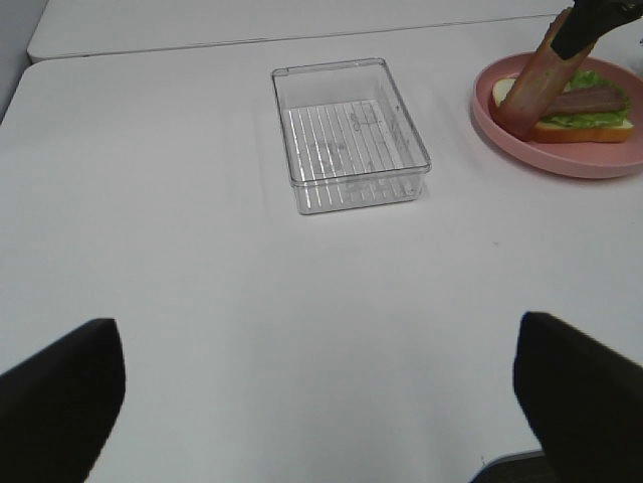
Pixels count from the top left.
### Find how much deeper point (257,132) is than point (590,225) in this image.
Approximately 3.8 in

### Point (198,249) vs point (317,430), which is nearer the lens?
Point (317,430)

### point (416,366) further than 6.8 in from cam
Yes

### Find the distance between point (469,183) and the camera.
Approximately 20.2 in

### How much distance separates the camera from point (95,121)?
Approximately 23.0 in

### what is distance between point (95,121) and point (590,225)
Approximately 21.4 in

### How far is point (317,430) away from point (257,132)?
Approximately 13.4 in

